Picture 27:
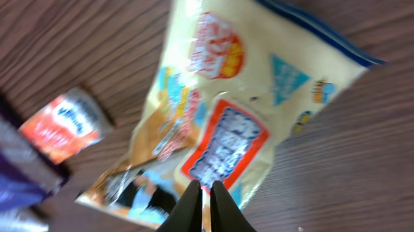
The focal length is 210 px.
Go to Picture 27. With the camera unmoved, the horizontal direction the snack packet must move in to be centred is right.
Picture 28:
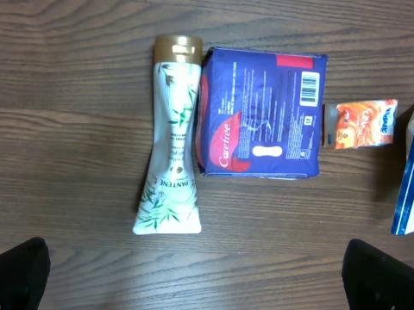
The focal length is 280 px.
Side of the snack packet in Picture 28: right.
